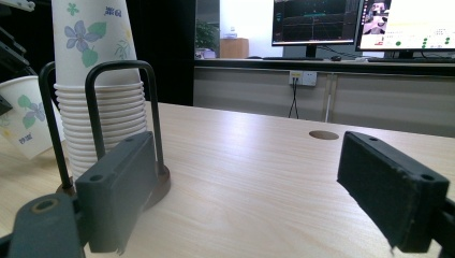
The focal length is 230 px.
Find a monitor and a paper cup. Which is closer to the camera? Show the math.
Monitor: at (313, 23), depth ≈ 164.5 cm
Paper cup: at (24, 127), depth ≈ 26.2 cm
Comparison: 26.2 < 164.5
Answer: paper cup
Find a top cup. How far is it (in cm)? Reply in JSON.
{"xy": [93, 41], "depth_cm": 17.7}
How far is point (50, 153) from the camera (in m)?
0.33
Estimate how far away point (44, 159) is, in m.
0.31
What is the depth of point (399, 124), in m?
1.30
